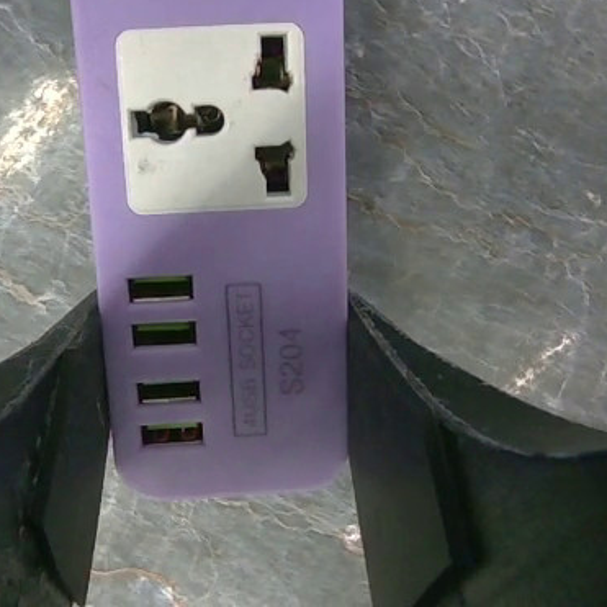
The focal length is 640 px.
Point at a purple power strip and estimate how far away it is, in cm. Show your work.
Location: (264, 431)
Opposite edges: (87, 160), (344, 155)
Span in pixels = √((344 − 87)² + (160 − 155)²) = 257 px
Physical span ≈ 4.8 cm
Depth = focal length × physical span ÷ span in pixels = 640 × 4.8 ÷ 257 = 12.0 cm
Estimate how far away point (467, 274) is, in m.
0.167
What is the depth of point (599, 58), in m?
0.154
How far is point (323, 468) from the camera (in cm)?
13.2
